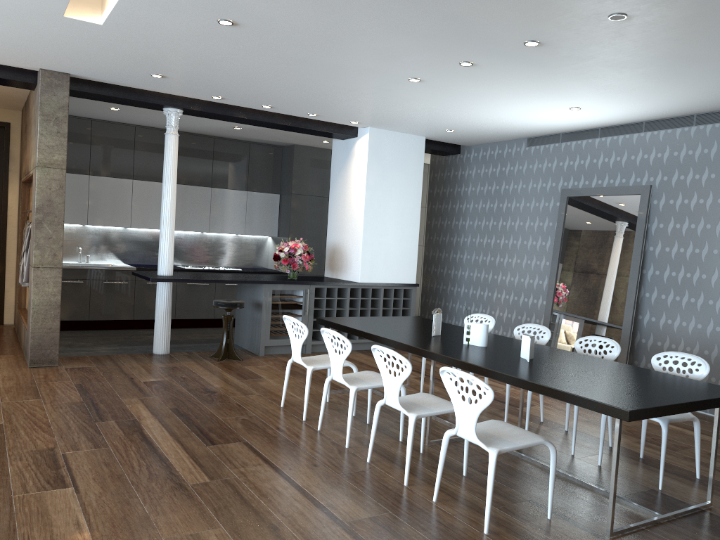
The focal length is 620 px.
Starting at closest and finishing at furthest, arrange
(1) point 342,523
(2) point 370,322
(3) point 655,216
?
1. (1) point 342,523
2. (2) point 370,322
3. (3) point 655,216

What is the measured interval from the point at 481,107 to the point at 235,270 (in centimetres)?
484

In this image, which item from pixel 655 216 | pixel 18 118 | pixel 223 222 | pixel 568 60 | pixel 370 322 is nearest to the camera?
pixel 568 60

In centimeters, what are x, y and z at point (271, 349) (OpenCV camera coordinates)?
(-111, 100, 784)

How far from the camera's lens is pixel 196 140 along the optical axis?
31.8 feet

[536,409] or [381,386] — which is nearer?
[381,386]

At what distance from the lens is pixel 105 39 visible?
5074mm

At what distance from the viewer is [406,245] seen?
341 inches

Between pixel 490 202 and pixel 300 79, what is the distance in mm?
3861

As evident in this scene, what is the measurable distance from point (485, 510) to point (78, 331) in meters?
6.83

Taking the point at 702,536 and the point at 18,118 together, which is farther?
the point at 18,118

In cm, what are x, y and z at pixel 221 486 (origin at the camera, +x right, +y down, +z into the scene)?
(-82, 128, 367)

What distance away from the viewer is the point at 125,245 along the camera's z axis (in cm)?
962

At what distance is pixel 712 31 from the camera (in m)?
4.06

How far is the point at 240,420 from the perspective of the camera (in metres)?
4.99

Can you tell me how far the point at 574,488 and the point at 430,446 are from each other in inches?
42.1

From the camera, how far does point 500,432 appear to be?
3.60m

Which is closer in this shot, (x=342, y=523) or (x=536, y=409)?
(x=342, y=523)

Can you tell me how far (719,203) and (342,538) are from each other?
5.09 meters

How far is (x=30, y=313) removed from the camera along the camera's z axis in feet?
20.7

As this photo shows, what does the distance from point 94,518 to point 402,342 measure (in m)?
2.48

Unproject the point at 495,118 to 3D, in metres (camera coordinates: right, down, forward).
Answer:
(1.56, -1.74, 7.18)

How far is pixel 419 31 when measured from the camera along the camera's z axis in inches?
173
